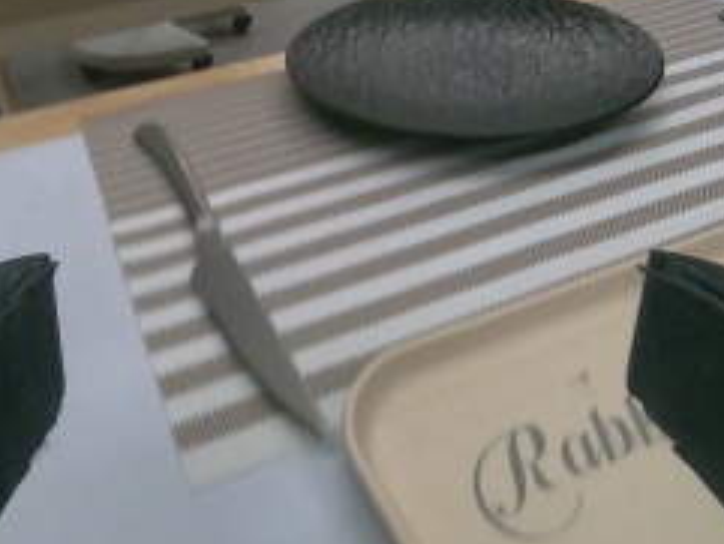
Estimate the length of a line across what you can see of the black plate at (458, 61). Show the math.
True span: about 20.0 cm
Edges: (290, 51), (659, 74)
Span in pixels = sqrt((659 - 290)^2 + (74 - 51)^2) = 370 px
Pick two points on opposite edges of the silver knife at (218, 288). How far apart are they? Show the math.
True span: about 1.9 cm
Edges: (202, 297), (245, 275)
Span in pixels = sqrt((245 - 202)^2 + (297 - 275)^2) = 48 px
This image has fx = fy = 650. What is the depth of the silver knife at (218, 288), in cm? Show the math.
Depth = focal length * true span / span in pixels = 650 * 1.9 / 48 = 25.7 cm
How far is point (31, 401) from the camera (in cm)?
8.5
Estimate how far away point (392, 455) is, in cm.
19.4
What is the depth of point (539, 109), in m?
0.335
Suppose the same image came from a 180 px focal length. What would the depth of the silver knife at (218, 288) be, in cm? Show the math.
Depth = focal length * true span / span in pixels = 180 * 1.9 / 48 = 7.1 cm
